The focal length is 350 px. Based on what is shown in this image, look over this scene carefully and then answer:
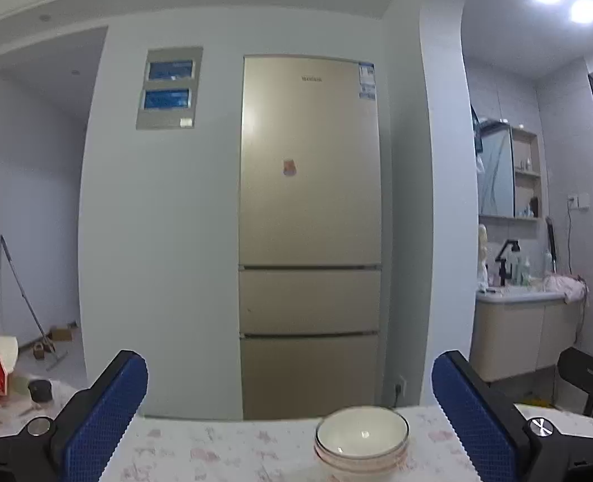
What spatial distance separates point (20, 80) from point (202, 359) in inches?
108.52

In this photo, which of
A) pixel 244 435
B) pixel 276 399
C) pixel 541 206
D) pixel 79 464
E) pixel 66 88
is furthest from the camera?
pixel 66 88

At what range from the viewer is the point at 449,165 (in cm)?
136.5

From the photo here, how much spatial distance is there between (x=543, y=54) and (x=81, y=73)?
11.272 ft

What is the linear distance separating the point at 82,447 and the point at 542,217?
250.3 centimetres

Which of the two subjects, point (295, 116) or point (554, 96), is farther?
point (554, 96)

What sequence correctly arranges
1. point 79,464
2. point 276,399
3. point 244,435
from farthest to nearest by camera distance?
point 276,399 > point 244,435 > point 79,464

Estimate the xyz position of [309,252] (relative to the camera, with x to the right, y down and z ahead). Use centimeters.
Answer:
(4.8, 4.1, 121.8)

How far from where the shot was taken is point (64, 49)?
173.9cm

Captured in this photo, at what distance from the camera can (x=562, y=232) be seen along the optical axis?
1764 millimetres

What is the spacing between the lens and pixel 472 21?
4.959 feet

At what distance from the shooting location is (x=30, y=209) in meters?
2.47

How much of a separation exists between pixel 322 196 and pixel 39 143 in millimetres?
2964

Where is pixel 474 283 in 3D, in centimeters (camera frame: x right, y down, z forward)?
(79.1, 18.3, 137.7)

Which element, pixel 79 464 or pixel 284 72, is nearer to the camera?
pixel 79 464

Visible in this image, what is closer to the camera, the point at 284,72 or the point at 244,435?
the point at 244,435

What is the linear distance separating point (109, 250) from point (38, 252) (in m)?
1.77

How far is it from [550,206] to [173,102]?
2450 millimetres

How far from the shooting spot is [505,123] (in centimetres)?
184.1

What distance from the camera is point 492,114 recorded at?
1882 mm

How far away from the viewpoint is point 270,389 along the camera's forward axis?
119.6cm

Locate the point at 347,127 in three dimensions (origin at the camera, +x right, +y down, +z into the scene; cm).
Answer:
(19.2, -42.6, 124.2)

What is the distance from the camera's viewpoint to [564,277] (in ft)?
4.99
